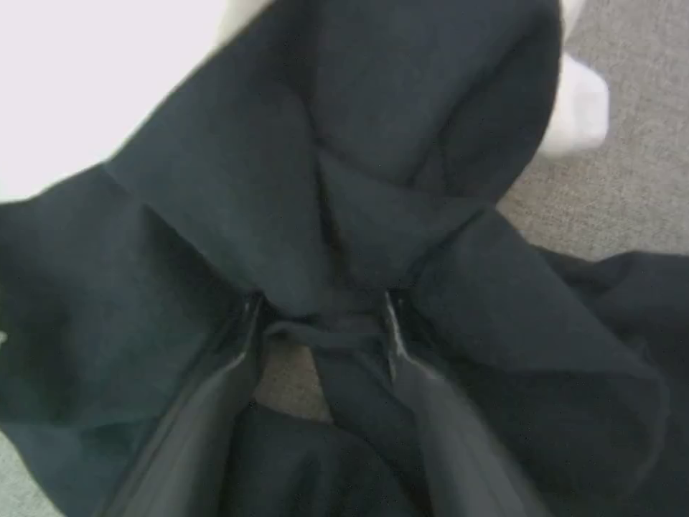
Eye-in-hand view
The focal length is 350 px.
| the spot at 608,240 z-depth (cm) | 11.5 |
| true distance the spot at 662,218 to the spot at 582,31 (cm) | 8.1 |
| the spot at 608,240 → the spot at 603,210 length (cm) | 1.1 |
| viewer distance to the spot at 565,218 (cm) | 11.7 |
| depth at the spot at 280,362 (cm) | 11.1 |
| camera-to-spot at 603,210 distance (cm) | 11.7 |
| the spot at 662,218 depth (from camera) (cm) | 11.6 |
